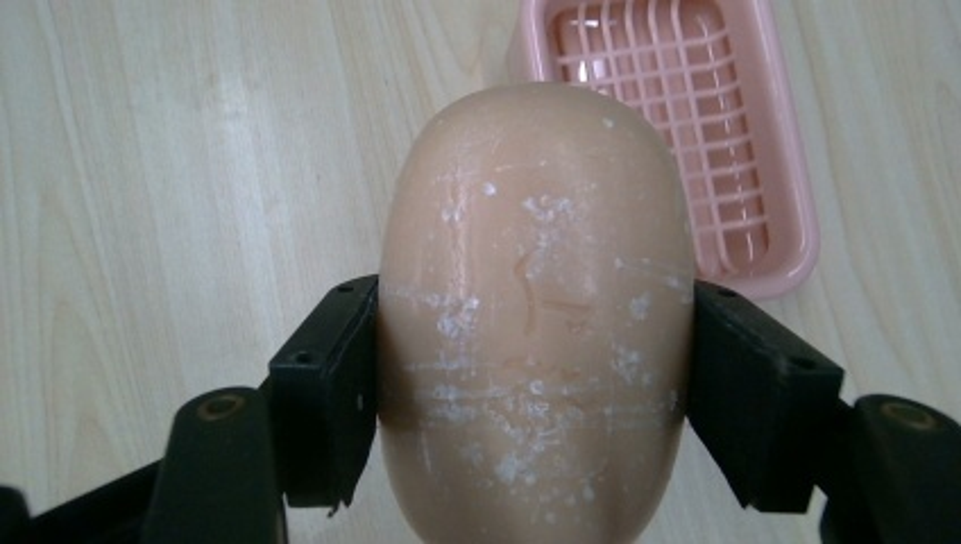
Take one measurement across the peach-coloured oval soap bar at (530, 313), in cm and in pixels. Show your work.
Actual size ≈ 5.0 cm
Opposite edges: (379, 313), (690, 313)
Apparent size = 690 − 379 = 311 px
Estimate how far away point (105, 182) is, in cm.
18.6
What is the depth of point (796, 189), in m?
0.16
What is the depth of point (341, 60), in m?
0.19
